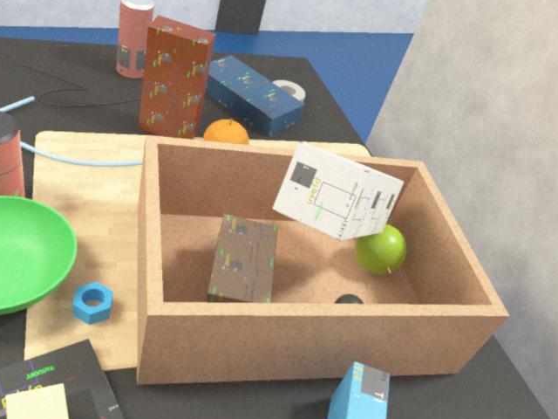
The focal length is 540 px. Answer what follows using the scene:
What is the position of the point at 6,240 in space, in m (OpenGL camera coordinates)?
(-0.317, -0.036, -0.629)

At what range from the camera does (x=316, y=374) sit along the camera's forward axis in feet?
1.972

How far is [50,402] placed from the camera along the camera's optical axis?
37.5 centimetres

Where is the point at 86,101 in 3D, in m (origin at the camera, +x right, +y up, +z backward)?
(-0.309, 0.173, -0.876)

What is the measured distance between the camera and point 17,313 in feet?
1.889

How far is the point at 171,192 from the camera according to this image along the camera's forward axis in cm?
70.5

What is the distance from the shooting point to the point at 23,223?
25.06 inches

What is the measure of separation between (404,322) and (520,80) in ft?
2.075

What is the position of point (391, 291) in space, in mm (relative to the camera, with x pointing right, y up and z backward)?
(152, -111, -732)

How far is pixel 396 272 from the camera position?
0.761 metres

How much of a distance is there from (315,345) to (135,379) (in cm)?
18.8

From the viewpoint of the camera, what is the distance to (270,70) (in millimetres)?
1106

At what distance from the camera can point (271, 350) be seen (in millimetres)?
549

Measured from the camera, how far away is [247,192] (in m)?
0.729

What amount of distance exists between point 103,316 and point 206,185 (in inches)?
8.37

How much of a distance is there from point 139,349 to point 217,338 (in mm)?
92
